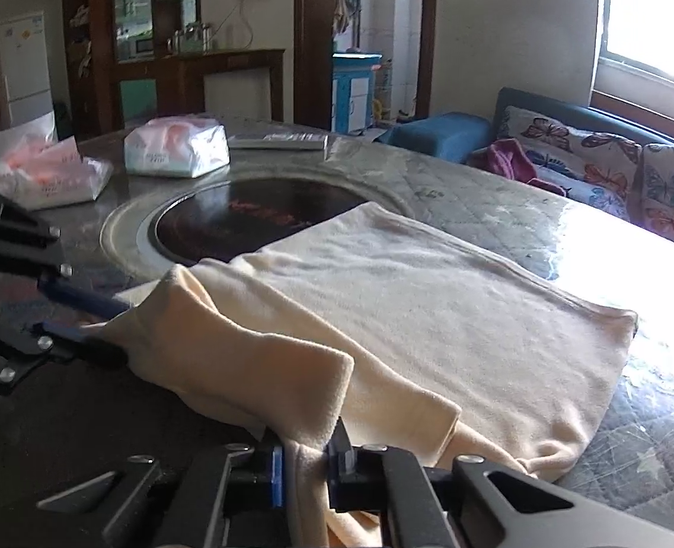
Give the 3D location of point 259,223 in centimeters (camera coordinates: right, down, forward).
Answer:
(-7.7, -5.2, 43.9)

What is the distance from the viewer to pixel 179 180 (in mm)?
546

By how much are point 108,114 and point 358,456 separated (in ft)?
14.11

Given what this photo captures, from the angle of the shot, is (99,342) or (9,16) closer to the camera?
(99,342)

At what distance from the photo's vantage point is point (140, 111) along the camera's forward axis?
3.63 meters

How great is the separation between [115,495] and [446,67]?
2268 mm

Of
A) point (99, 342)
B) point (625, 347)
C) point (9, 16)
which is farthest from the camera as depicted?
point (9, 16)

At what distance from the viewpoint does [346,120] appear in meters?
3.33

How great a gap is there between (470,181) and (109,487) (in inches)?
23.29

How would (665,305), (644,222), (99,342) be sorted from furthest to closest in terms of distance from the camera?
(644,222) → (665,305) → (99,342)

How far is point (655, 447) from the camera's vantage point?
20.4 cm

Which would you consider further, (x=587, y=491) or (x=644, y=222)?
(x=644, y=222)

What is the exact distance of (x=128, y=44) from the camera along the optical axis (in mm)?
4028

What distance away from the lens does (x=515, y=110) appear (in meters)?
1.73

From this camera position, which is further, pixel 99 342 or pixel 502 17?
pixel 502 17

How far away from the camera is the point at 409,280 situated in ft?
1.10

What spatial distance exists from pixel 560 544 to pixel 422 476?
1.37 inches

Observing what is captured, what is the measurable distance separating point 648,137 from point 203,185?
1836 mm

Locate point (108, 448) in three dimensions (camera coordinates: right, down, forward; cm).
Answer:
(-11.8, 8.8, 19.3)

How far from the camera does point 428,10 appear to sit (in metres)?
1.89

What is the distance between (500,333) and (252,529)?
0.659 ft

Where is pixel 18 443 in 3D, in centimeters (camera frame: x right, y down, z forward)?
(-17.7, 9.0, 18.6)

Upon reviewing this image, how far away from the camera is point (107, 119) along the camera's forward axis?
3.55 meters
